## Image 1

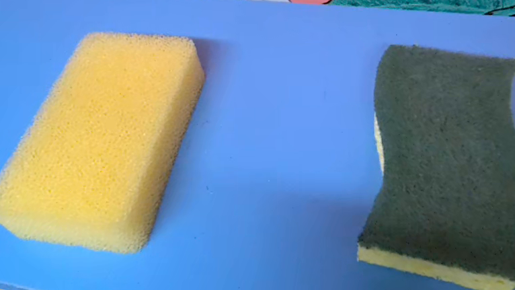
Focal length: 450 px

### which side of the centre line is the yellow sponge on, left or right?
left

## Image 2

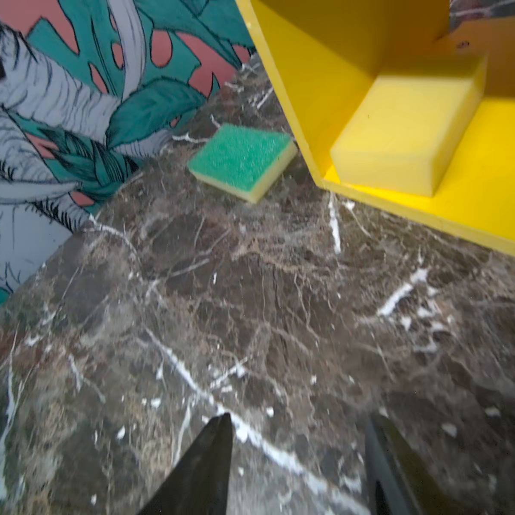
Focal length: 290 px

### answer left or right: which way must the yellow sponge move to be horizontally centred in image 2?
left

